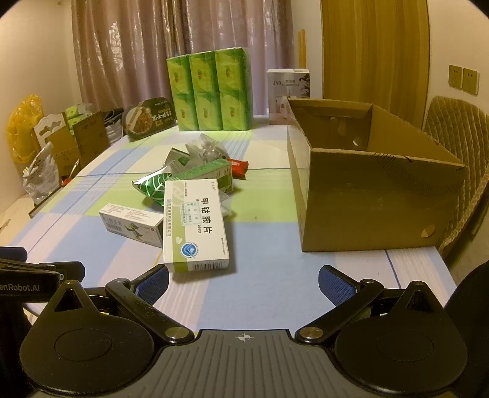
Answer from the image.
How wide is the large white medicine box @ [196, 225] where the fingers would close on it? Roughly is fine. -> roughly 7 centimeters
How far does the camera sit from the green leaf-print pouch? Roughly is fine. -> roughly 37 centimeters
Which is further into the scene, the large white medicine box @ [196, 225] or the open cardboard box @ [370, 190]? -> the large white medicine box
